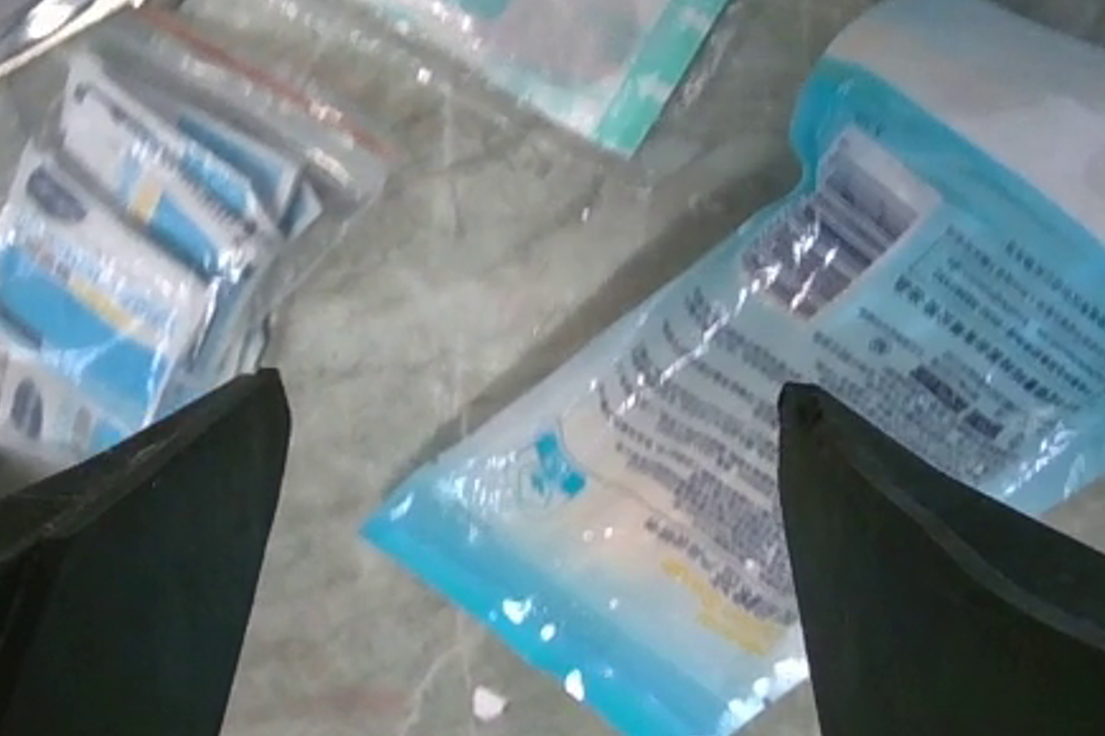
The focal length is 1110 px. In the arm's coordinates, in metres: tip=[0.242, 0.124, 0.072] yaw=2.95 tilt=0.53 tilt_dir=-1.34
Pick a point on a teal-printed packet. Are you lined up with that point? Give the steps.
Teal-printed packet: at (1014, 305)
Spot straight below the gripper: (620, 231)
Offset right in the image ≈ 0.069 m
Offset up in the image ≈ -0.002 m
Image right, in the arm's axes = (cos(yaw), sin(yaw)) = (cos(2.95), sin(2.95)) = (-0.982, 0.190)
Image up, in the arm's axes = (-sin(yaw), cos(yaw)) = (-0.190, -0.982)
Move = offset right × image right + offset up × image up = 0.069 × (-0.982, 0.190) + (-0.002) × (-0.190, -0.982) = (-0.067, 0.015) m
Target = tip + move = (0.242, 0.124) + (-0.067, 0.015) = (0.175, 0.139) m
Length of the move = √((-0.067)² + 0.015²) = 0.069 m
Lined up (within 0.02 m)? 0.069 ≥ 0.02, so no
